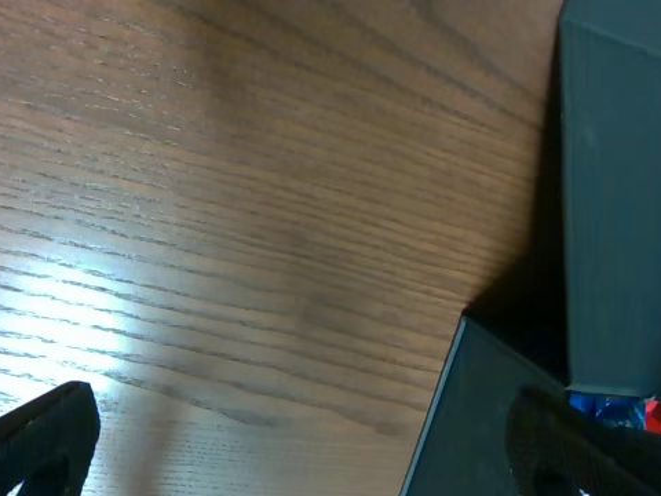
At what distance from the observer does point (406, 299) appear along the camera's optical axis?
0.258 m

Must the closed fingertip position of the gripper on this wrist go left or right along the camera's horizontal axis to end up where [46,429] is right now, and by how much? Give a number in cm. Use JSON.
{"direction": "left", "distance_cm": 4.2}

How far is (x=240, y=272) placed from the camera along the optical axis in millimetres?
224

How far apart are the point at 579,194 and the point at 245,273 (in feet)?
0.539

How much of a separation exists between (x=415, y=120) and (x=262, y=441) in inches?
7.75

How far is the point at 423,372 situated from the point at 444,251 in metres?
0.077

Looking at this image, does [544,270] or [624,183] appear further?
[544,270]

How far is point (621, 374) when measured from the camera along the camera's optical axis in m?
0.204

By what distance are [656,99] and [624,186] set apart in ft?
0.198

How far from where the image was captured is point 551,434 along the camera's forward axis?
0.267 feet

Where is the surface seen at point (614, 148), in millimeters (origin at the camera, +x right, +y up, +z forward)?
(141, 50, 232)

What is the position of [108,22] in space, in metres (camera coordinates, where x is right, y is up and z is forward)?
(-0.092, 0.093, 0.177)

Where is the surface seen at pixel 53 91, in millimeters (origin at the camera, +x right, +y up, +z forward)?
(-116, 66, 178)

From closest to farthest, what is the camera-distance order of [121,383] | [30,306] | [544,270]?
[30,306] → [121,383] → [544,270]

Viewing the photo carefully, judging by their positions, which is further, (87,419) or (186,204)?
(186,204)

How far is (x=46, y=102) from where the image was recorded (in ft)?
0.585

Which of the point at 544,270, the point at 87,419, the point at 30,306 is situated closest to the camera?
the point at 87,419

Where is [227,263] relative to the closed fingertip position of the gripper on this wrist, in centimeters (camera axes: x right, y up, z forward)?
(-4.4, 2.6, 12.6)

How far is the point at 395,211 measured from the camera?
0.787ft

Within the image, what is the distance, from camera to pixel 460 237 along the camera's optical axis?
0.840ft

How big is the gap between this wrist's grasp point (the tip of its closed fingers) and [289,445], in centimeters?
18.9

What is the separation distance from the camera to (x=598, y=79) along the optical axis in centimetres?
23.9

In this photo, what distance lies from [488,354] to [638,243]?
0.089 metres

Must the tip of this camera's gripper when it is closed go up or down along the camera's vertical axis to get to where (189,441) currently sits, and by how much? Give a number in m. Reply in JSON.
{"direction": "down", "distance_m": 0.074}

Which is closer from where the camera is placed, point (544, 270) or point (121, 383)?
point (121, 383)

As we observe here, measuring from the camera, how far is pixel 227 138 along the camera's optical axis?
0.671ft

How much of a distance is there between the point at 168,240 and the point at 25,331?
0.081 metres
